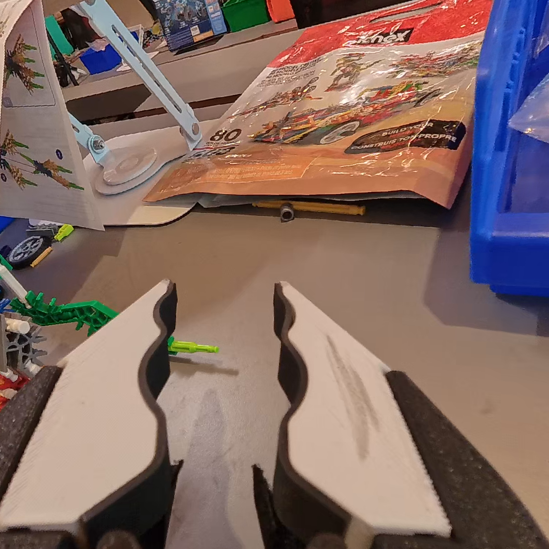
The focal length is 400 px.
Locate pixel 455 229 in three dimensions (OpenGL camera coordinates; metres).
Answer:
(0.098, 0.022, -0.241)

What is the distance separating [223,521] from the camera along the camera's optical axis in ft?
0.505

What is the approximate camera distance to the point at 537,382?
0.167 m

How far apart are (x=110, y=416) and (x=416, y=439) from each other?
0.197ft

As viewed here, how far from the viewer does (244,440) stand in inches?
7.03

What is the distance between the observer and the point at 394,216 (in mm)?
263

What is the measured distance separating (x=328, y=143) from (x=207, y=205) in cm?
10.2

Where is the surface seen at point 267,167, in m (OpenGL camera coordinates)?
(-0.008, 0.076, -0.307)

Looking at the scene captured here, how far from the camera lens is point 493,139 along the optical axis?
0.514ft

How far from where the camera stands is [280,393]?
192mm

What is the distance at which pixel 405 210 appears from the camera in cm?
26.4

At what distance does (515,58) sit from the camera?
0.192 m

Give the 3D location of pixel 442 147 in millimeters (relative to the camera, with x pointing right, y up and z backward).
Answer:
(97, 72, -264)

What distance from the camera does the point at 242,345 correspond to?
22.0cm
